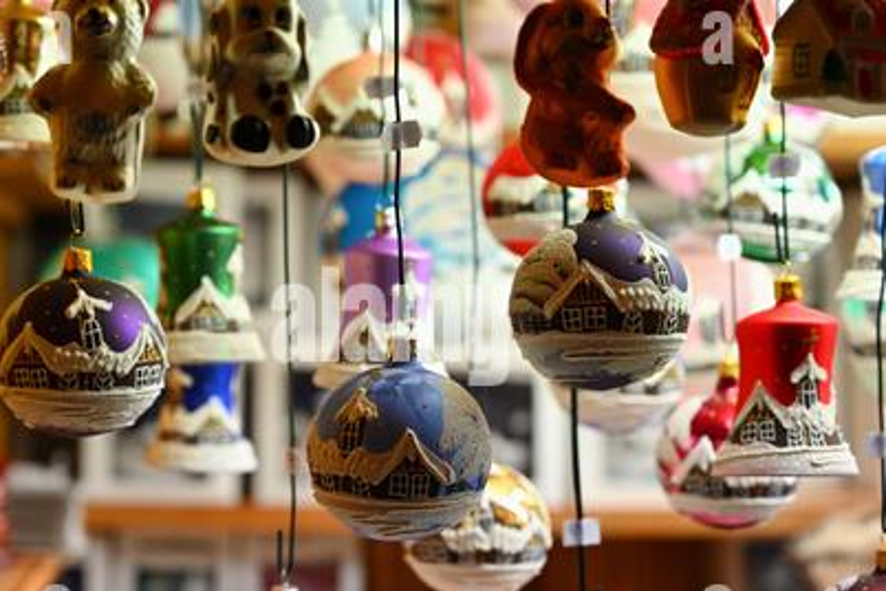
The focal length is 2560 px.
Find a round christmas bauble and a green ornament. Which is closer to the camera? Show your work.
Round christmas bauble: pixel (600, 303), depth ≈ 112.1 cm
Green ornament: pixel (203, 287), depth ≈ 132.4 cm
Depths: 112.1 < 132.4
Closer to the camera: round christmas bauble
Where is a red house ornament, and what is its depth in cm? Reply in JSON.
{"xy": [787, 393], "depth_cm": 121.5}
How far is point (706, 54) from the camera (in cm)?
112.0
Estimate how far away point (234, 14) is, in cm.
114.5
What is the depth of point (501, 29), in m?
1.880
